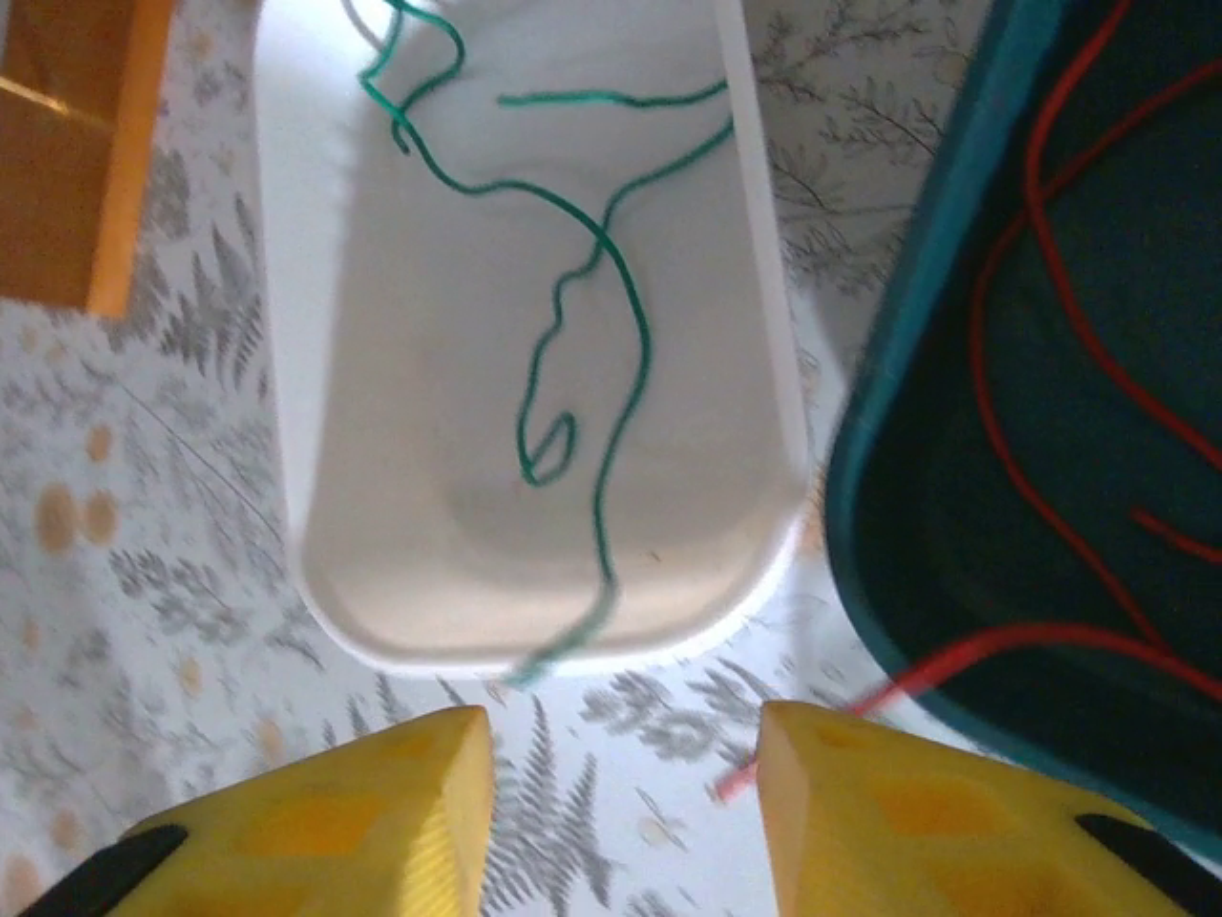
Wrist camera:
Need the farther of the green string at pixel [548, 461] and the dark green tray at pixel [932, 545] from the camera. green string
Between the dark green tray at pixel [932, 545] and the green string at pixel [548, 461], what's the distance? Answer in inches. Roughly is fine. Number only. 5
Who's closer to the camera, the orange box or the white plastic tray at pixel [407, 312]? white plastic tray
